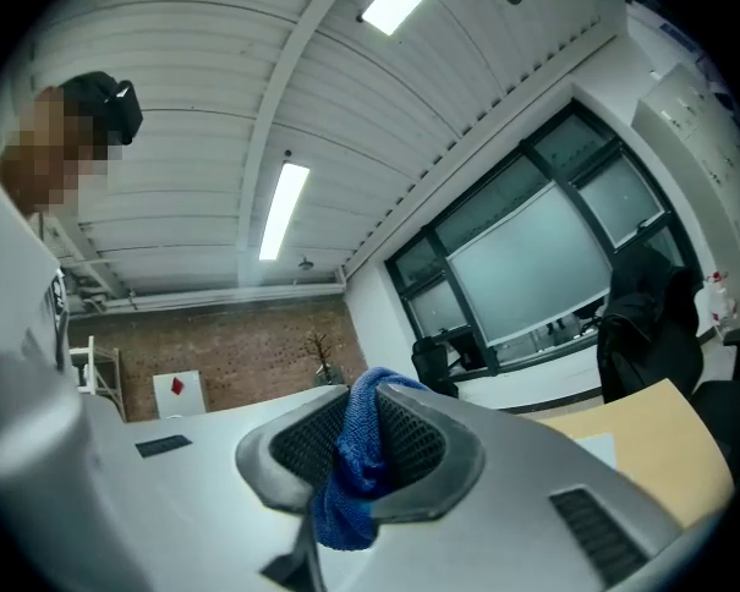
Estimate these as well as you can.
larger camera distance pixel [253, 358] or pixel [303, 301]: Pixel [303, 301]
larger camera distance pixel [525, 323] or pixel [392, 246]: Pixel [392, 246]
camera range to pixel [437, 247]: 2.54 m
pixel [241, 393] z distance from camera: 2.13 m
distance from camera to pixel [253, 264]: 2.51 m
